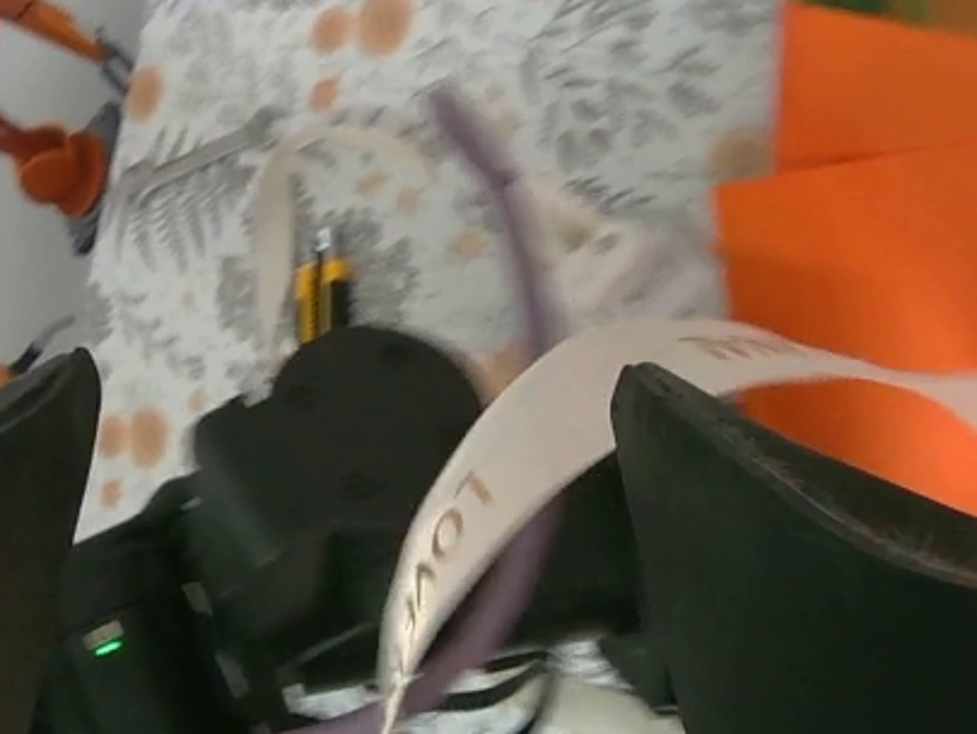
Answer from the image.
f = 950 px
- In the approach direction, what's the distance between the fingertips and the orange paper near (942, 228), in millimetres? Just the number.
= 120
- Does the end effector need a leftward or rightward shift to align with the orange paper near (942, 228)?
= right
